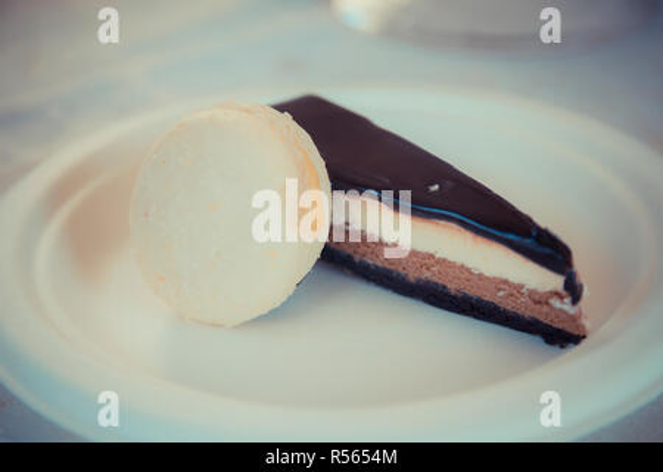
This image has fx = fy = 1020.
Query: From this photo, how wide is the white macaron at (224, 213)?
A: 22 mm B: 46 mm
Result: B: 46 mm
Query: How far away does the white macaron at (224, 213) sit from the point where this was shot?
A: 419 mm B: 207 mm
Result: B: 207 mm
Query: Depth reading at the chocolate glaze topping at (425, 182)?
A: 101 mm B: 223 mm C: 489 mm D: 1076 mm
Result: B: 223 mm
